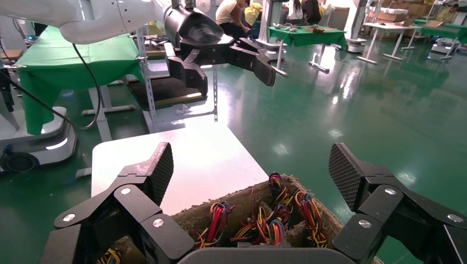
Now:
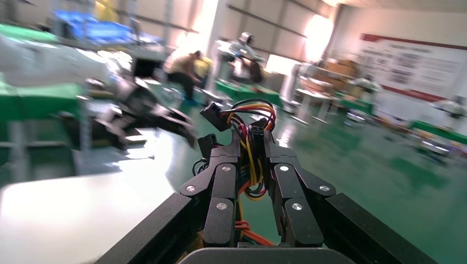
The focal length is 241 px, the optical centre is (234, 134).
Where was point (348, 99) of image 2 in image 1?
[432, 26]
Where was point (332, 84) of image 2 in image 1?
[410, 11]
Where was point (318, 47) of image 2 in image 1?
out of view
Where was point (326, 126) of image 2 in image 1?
[401, 63]
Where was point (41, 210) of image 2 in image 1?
[125, 164]
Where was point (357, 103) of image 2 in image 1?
[444, 28]
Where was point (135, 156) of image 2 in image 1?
[197, 112]
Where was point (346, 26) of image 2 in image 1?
out of view
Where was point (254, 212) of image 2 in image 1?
[320, 161]
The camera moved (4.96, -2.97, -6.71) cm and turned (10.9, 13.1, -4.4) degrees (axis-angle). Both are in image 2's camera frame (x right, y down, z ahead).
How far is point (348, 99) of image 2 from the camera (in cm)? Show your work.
Same point in image 1: (432, 26)
Lens distortion: small
Corrected for the turn = (432, 26) rotated by (-10.9, -13.1, 4.4) degrees = (350, 98)
Shift in x = 350 − 348 = 2 px, too small to triangulate
Depth ≈ 709.5 cm
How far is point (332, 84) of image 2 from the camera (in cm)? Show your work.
Same point in image 1: (410, 11)
Lens distortion: small
Corrected for the turn = (410, 11) rotated by (-10.9, -13.1, 4.4) degrees = (334, 84)
Shift in x = 334 − 332 = 2 px, too small to triangulate
Depth ≈ 750.5 cm
